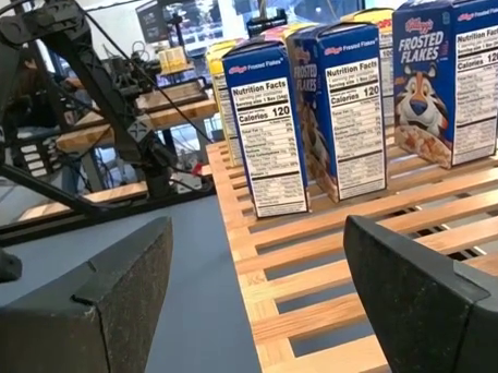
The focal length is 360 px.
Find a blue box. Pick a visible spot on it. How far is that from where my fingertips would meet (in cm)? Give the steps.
Where the fingertips would meet: pixel (266, 236), depth ~ 10.9 cm
Blue box: pixel (333, 50), depth ~ 22.8 cm
Forward = object depth - fingertip depth = 22.8 - 10.9 = 11.9 cm
Right of the fingertips ~ 5.5 cm
Down from the fingertips ~ -9.8 cm
Distance = sqrt(forward**2 + right**2 + down**2) = sqrt(11.9**2 + 5.5**2 + (-9.8)**2) = 16.4 cm
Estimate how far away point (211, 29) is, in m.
3.990
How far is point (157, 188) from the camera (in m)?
0.727
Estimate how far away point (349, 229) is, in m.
0.104
